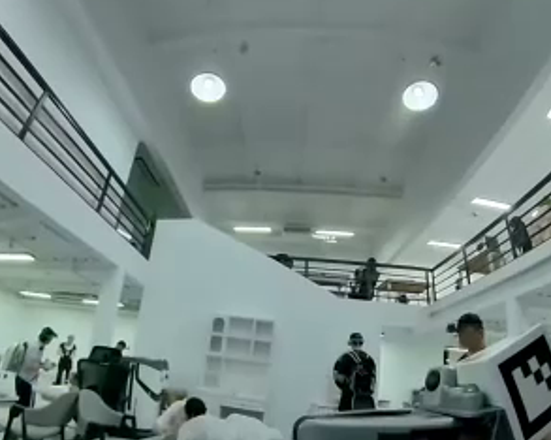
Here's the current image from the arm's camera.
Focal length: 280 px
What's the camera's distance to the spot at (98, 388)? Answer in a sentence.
The spot at (98, 388) sits about 2.3 m away.
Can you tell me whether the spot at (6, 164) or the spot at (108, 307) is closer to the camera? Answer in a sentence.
The spot at (6, 164) is closer.
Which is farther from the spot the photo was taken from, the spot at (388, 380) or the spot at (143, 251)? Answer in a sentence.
That would be the spot at (388, 380).
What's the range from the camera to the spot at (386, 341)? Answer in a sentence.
It's about 7.0 m away.
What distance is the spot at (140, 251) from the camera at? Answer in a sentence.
The depth is 5.5 m.
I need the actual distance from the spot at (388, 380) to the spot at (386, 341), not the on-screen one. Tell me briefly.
Close to 1.0 m.
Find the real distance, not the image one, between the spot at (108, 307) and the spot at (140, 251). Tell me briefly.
Best guess: 1.9 m.
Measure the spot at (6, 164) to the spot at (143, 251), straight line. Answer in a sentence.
The distance is about 3.7 m.
